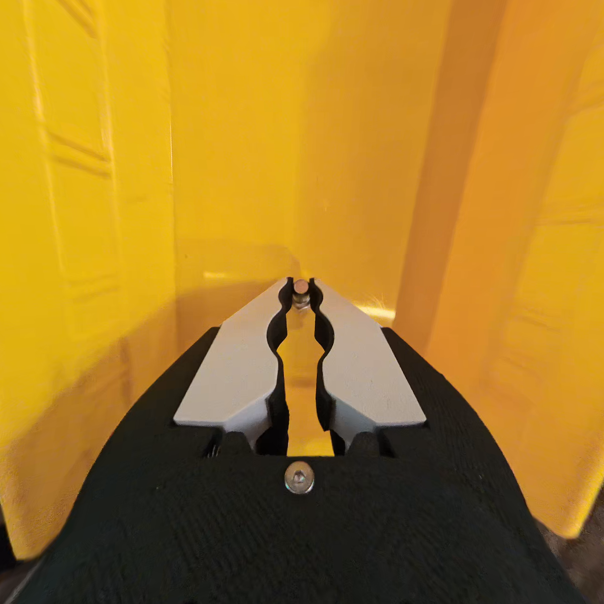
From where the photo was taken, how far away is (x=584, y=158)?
0.108 m

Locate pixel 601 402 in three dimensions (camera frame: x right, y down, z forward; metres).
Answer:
(0.117, 0.039, 0.099)

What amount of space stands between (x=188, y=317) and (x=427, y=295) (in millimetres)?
171

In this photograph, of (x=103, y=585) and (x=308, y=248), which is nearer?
(x=103, y=585)

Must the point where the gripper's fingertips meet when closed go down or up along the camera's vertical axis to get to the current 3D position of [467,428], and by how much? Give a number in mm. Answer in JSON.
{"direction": "down", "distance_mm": 45}

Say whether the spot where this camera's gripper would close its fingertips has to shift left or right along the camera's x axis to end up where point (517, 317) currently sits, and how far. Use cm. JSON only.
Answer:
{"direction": "right", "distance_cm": 11.2}

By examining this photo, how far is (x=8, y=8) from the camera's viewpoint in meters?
0.065

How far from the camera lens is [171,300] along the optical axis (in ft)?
0.528

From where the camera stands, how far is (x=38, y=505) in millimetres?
87

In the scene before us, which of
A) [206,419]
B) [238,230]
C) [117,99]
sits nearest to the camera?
[206,419]

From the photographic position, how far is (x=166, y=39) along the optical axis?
132 millimetres

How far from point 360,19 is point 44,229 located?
18.7cm

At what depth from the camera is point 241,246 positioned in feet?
0.541

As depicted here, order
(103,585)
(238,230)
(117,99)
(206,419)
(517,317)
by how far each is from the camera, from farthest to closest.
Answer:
(238,230), (517,317), (117,99), (206,419), (103,585)

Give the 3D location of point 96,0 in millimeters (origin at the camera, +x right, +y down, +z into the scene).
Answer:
(-73, -107, 90)

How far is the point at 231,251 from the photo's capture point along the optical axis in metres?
0.165

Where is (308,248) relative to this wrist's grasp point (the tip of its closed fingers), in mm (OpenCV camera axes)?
(5, -22, 18)

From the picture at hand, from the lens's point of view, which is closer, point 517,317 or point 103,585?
point 103,585

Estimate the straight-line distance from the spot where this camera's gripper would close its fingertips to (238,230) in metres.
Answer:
0.053

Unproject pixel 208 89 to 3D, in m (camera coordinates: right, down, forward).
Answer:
(-0.052, -0.119, 0.142)

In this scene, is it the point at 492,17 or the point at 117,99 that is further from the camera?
the point at 492,17

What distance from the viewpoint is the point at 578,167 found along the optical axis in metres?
0.110

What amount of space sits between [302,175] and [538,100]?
123mm

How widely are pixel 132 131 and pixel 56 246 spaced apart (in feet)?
0.215

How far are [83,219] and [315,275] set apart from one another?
0.403ft

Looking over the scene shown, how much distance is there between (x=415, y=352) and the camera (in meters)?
0.084

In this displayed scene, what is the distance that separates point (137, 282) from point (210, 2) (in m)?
0.151
